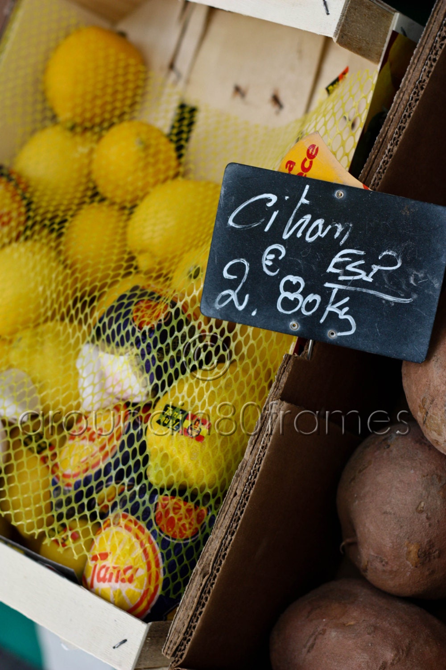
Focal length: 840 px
Input: How wide does the hand have to open to take the wooden slat at (x=254, y=69), in m?
Output: 0.086 m
Input: How wide does the hand have to open to take the red and yellow fruit sticker at (x=125, y=565), in m?
Output: 0.041 m
Input: How wide does the hand have to open to take the lemon at (x=196, y=432), in m?
Output: 0.068 m
